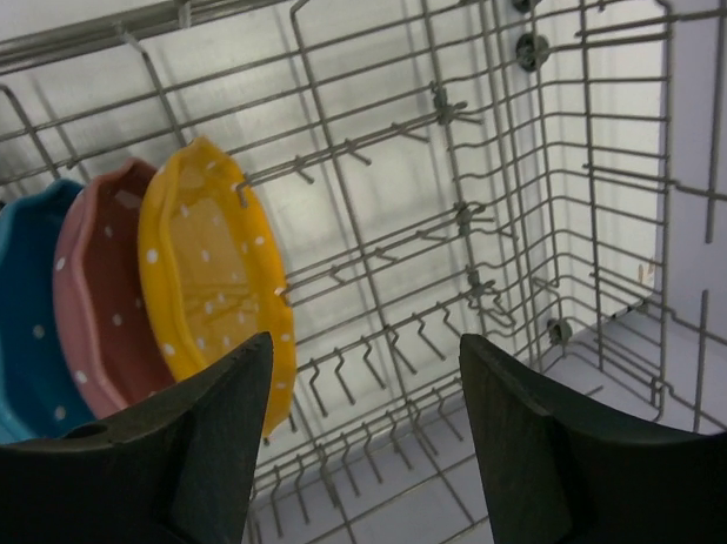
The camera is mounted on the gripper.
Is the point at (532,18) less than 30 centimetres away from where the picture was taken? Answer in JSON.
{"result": false}
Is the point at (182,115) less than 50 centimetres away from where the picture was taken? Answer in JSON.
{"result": true}
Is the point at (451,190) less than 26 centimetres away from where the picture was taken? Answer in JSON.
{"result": false}
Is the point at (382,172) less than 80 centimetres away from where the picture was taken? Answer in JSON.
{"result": true}
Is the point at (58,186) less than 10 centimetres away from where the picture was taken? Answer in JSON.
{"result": false}
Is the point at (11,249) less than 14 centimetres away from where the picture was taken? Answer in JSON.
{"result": false}
